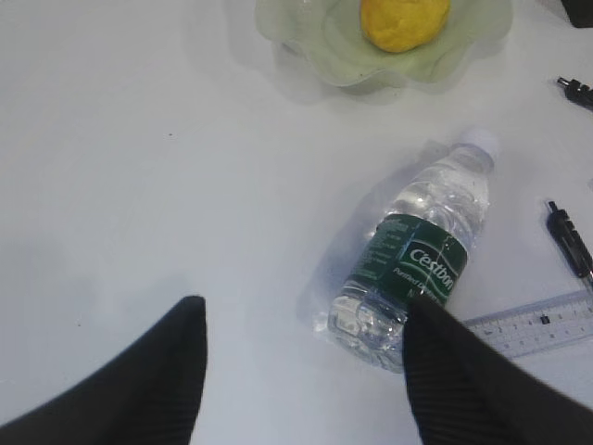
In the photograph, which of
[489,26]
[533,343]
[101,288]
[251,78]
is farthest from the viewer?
[251,78]

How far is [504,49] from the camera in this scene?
413mm

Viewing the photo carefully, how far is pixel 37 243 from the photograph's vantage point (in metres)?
0.347

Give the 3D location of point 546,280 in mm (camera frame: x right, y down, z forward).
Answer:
(175, 52, 324)

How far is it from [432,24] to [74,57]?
12.56 inches

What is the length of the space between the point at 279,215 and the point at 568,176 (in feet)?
0.743

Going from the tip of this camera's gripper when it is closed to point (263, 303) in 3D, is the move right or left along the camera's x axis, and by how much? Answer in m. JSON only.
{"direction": "left", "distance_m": 0.026}

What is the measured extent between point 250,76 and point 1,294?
260 millimetres

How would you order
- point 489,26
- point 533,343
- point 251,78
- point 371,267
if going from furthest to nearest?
point 251,78 → point 489,26 → point 533,343 → point 371,267

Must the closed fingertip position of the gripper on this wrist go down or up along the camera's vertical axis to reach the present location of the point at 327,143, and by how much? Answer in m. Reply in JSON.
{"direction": "up", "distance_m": 0.084}

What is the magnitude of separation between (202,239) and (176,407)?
256 mm

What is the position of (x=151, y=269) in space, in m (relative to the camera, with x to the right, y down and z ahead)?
(-0.107, 0.046, 0.336)

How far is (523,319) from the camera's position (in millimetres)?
311

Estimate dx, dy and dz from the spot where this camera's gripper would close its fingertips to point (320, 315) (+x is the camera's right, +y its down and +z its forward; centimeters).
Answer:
(1.4, 4.4, 19.8)

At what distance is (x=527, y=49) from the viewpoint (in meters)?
0.412

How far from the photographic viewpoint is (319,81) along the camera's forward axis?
405mm

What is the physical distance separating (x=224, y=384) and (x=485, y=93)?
0.313 metres

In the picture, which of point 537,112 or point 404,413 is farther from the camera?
point 537,112

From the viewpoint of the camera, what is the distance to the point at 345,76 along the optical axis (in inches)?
15.88

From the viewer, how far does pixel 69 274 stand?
33.6 centimetres

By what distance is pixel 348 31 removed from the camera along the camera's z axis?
1.389 feet

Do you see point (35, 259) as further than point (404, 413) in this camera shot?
Yes

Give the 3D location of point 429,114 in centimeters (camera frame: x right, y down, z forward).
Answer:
(11.2, -7.8, 38.6)

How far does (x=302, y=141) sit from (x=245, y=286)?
0.129 meters

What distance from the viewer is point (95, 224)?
1.156 feet

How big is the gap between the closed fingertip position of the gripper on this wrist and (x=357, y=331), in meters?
0.158
